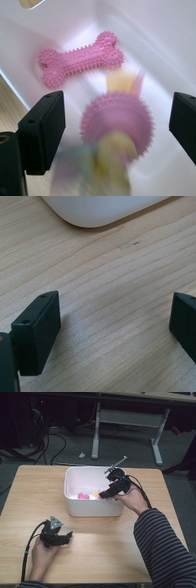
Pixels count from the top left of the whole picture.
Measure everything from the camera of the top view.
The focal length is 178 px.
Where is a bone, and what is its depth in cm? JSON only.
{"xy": [82, 59], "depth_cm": 24.2}
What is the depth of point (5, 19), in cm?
18.3
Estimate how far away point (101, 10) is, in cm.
27.5
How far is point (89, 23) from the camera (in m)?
0.278
